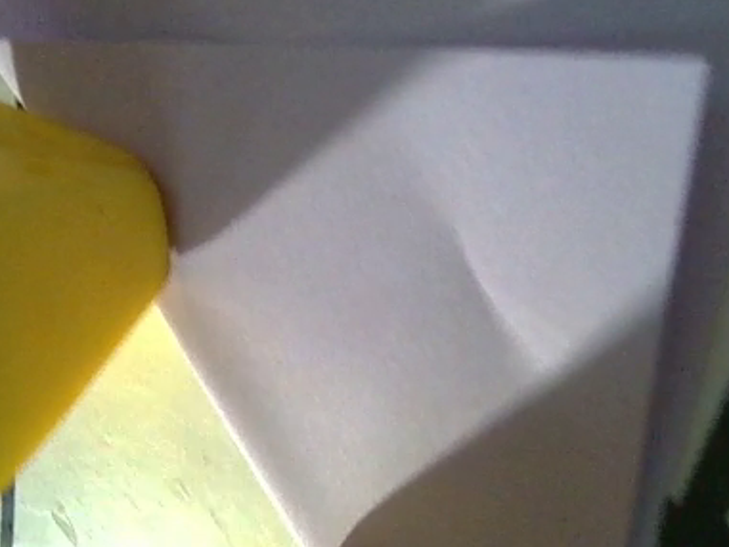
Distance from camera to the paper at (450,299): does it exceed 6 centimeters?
yes
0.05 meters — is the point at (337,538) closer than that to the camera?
no
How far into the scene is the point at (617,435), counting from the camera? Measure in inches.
2.8 inches
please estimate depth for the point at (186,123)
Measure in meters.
0.092 meters
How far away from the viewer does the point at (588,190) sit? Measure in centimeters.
6.9 centimeters
